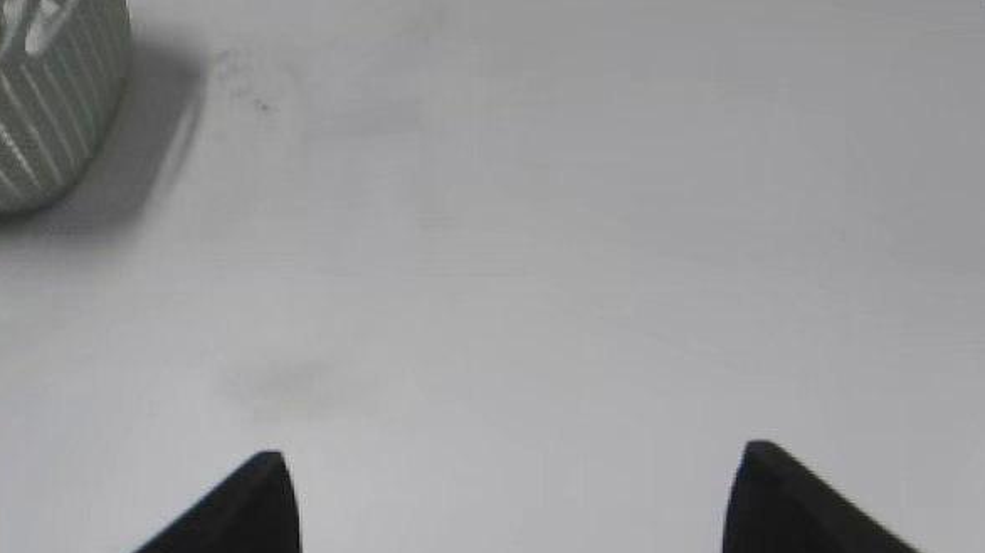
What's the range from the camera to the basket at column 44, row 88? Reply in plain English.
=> Roughly 370 mm.
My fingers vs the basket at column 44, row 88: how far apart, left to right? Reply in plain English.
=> Just about 205 mm to the left.
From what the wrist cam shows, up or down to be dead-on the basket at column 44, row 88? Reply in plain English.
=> Move the hand up.
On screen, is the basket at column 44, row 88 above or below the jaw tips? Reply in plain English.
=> The basket at column 44, row 88 appears above the jaw tips in the photo.
